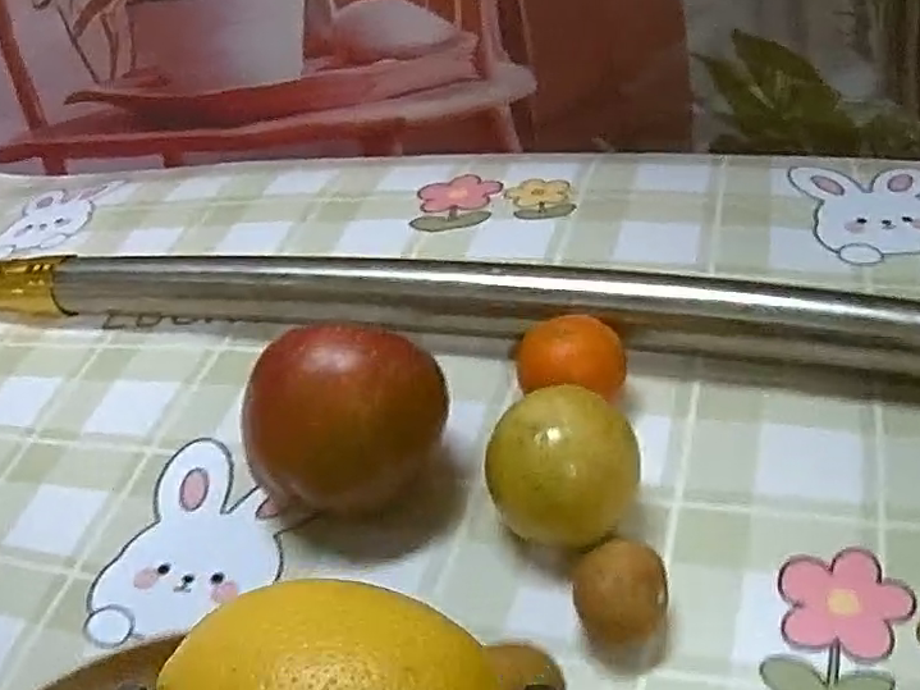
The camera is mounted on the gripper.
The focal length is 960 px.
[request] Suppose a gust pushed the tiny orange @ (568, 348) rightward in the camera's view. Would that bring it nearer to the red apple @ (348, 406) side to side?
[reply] No.
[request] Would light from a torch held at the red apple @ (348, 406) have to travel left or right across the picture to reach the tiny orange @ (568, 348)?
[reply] Right.
